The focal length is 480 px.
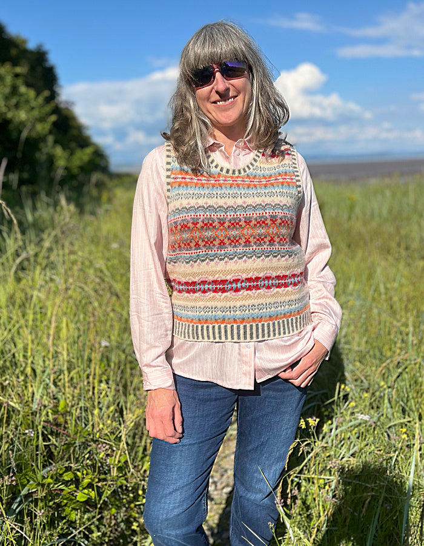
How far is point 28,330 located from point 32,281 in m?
0.78

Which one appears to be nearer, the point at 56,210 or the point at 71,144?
the point at 56,210

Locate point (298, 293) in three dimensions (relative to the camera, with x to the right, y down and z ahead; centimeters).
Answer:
(30, 7, 166)

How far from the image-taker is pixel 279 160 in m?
1.68

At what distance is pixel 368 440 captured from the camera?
2242mm

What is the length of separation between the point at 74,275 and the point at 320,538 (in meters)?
2.06

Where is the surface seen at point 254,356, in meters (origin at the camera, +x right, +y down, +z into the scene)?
(0.14, 0.27, 1.56)

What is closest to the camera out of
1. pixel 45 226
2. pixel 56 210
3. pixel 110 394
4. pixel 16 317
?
pixel 110 394

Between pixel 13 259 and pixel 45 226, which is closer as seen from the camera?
pixel 13 259

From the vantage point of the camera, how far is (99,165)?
46.1 ft

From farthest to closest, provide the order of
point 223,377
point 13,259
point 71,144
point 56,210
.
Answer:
point 71,144, point 56,210, point 13,259, point 223,377

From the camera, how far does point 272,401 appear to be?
1.63 metres

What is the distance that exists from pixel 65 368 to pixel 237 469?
107cm

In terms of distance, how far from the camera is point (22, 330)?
272 cm

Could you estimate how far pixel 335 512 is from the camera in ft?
6.61

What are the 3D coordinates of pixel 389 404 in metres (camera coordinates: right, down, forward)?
(0.94, 0.69, 2.54)

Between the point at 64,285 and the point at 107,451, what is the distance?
1116 millimetres

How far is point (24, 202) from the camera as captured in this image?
4664 mm

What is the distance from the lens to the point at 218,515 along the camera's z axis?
2359 millimetres

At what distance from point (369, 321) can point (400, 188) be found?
238 inches

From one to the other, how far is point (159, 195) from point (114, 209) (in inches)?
220

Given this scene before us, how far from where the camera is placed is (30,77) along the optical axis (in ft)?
39.2

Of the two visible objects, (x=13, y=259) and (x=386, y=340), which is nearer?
(x=386, y=340)
